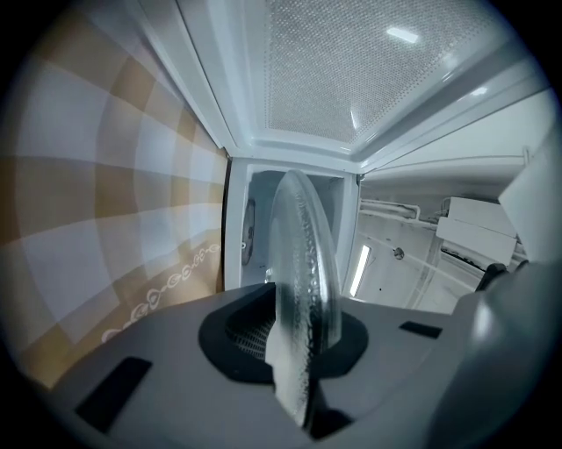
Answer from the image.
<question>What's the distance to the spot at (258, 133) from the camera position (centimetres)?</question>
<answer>14.5 cm, roughly.</answer>
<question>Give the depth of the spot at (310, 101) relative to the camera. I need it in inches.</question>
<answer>The spot at (310, 101) sits about 3.6 in away.</answer>
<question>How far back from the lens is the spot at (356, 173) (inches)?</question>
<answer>8.1 in from the camera.</answer>
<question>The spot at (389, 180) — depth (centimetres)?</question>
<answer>Roughly 170.5 cm.</answer>
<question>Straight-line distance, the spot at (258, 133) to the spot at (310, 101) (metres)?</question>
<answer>Looks like 0.076 m.</answer>
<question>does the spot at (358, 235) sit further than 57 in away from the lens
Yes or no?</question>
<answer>Yes.</answer>
